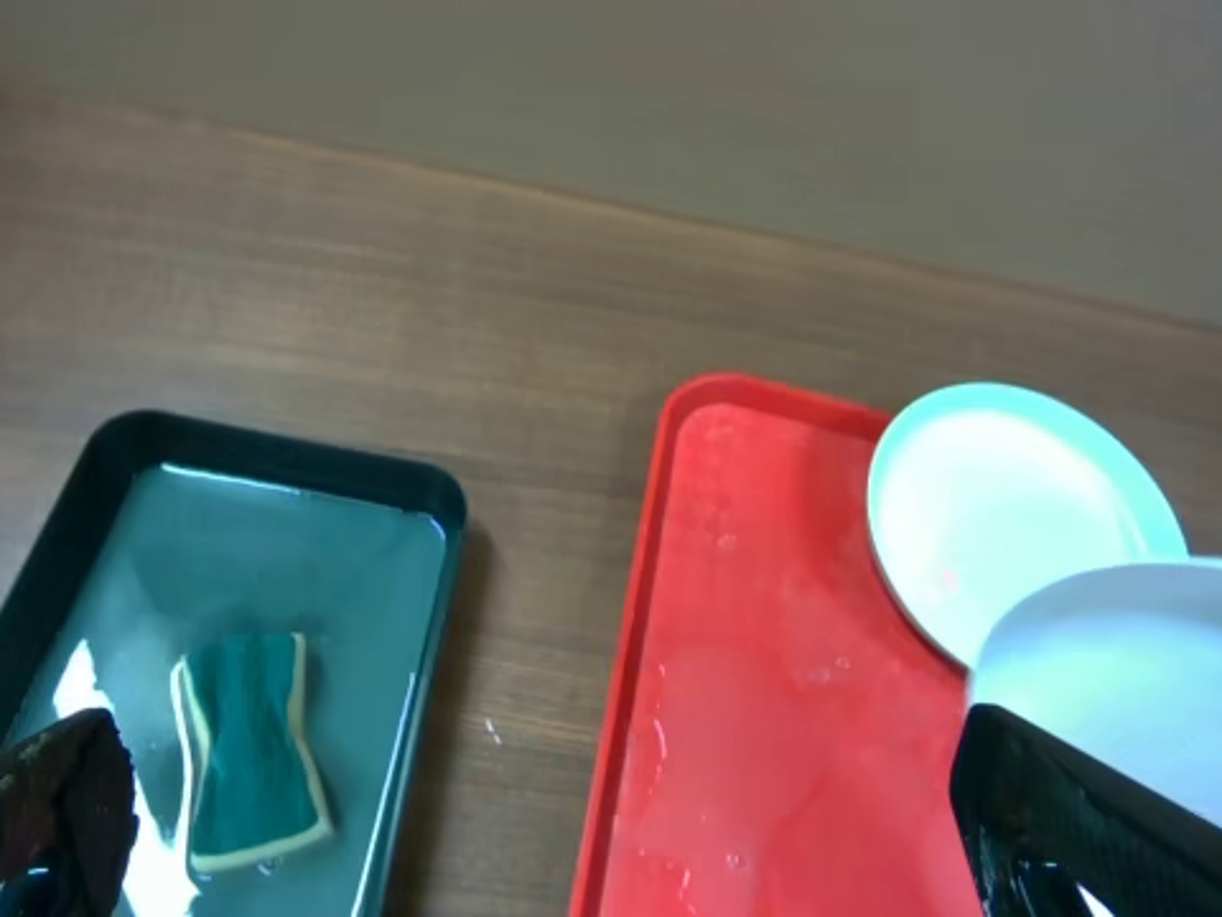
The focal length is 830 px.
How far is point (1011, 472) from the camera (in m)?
0.495
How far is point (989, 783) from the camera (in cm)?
8.7
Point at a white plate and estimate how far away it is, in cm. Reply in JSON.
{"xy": [1019, 505], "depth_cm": 48.5}
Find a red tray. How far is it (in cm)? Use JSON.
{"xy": [782, 717], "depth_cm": 40.4}
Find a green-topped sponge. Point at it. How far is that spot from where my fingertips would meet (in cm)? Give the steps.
Where the fingertips would meet: pixel (535, 753), depth ≈ 9.5 cm
Green-topped sponge: pixel (240, 678), depth ≈ 35.4 cm
Forward = object depth - fingertip depth = 35.4 - 9.5 = 25.9 cm
Right of the fingertips ≈ -12.9 cm
Down from the fingertips ≈ 6.0 cm
Total distance = √(forward² + right² + down²) = √(25.9² + (-12.9)² + 6.0²) = 29.6 cm
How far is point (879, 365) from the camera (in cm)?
53.7
